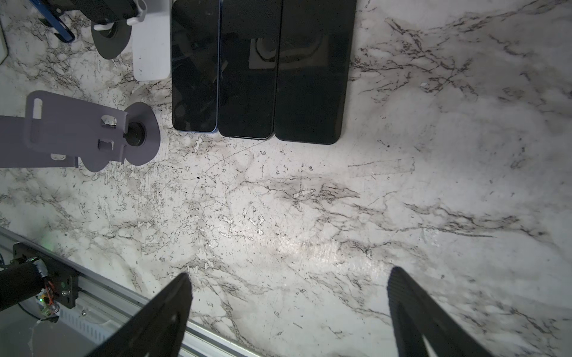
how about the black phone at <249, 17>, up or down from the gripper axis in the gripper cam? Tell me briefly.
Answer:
It's up.
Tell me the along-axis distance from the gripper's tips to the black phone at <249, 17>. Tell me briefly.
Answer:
Close to 20.1 centimeters.
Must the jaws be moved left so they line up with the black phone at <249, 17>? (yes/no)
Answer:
Yes
